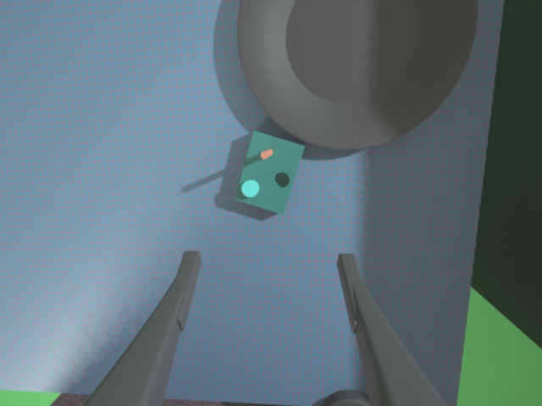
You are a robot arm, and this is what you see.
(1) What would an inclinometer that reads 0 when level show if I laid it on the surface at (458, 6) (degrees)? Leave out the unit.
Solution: 20
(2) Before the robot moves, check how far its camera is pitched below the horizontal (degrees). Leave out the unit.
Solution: 76
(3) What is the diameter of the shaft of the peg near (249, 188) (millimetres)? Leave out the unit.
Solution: 21
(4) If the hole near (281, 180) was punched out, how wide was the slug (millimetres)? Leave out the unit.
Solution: 19
